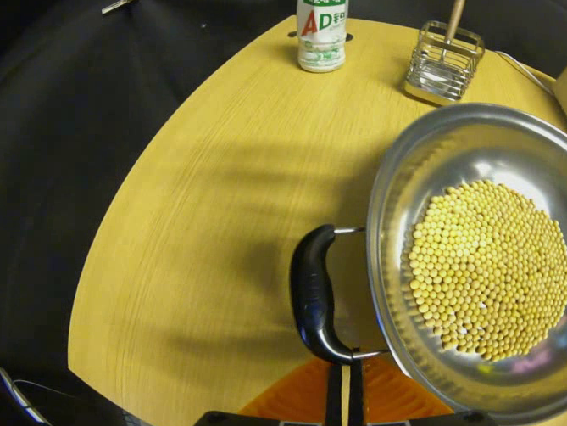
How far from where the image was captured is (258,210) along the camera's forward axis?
235mm

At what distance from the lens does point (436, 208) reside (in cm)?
20.9

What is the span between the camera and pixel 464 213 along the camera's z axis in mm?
204

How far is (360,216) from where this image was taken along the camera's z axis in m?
0.223

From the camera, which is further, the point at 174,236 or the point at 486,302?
the point at 174,236

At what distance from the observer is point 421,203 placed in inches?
8.33

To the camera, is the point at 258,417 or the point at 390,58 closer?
the point at 258,417

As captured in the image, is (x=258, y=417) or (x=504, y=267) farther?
(x=504, y=267)

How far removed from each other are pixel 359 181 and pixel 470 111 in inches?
4.92

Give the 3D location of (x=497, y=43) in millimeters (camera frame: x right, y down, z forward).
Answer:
(478, -509, 393)

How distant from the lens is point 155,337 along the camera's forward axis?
0.190m

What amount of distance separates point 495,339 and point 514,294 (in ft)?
0.162

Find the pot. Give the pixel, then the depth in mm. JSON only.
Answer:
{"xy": [504, 261], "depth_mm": 178}

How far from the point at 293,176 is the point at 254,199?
43 millimetres

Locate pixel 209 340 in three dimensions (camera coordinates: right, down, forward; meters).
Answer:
(-0.063, 0.107, 0.185)

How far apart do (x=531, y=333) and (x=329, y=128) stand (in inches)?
12.05

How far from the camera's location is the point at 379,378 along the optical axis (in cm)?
9.4

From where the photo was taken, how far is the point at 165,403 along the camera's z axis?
16.0 cm
